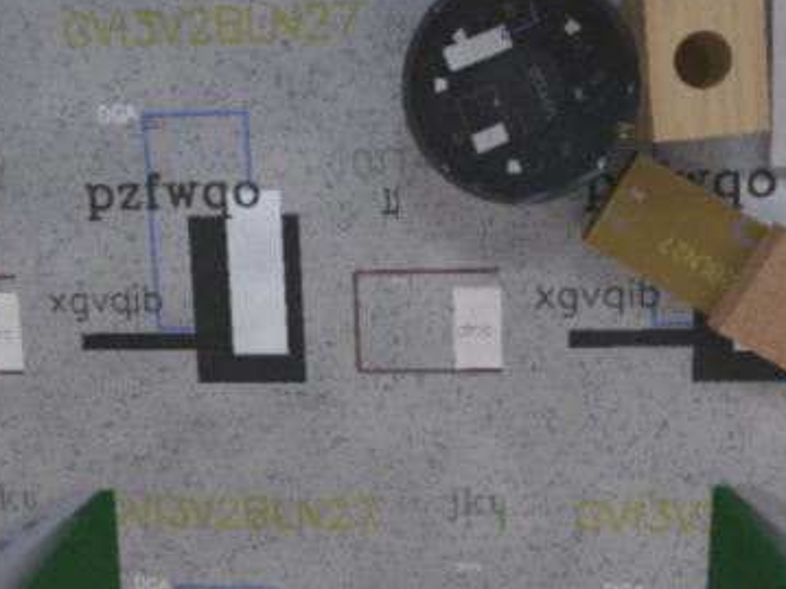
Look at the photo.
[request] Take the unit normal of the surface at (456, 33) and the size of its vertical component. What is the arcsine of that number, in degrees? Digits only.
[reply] 38
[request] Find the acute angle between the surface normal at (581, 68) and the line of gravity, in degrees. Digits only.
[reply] 43
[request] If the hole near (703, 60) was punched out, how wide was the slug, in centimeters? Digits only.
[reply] 2.6
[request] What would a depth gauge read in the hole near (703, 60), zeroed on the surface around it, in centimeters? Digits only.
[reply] 4.8
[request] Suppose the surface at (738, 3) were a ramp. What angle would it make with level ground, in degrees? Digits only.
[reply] 0
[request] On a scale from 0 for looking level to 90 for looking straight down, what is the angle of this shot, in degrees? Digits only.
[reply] 77
